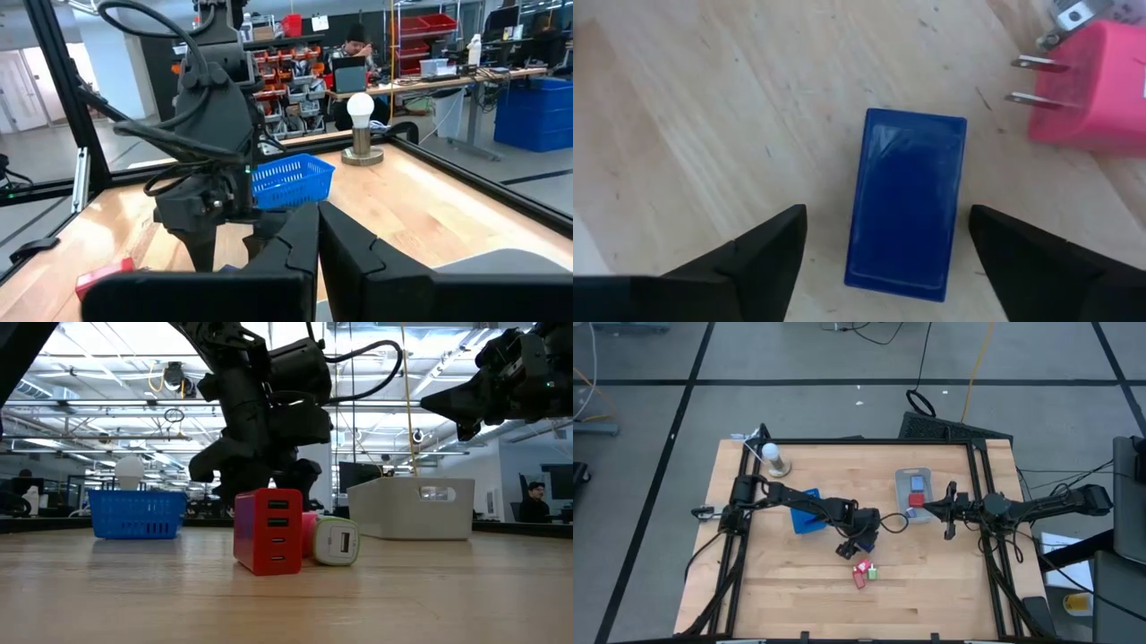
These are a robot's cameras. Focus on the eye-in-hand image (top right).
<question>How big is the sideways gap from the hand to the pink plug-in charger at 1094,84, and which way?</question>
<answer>right 52 mm</answer>
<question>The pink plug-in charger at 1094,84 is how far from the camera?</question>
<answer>approximately 76 mm</answer>
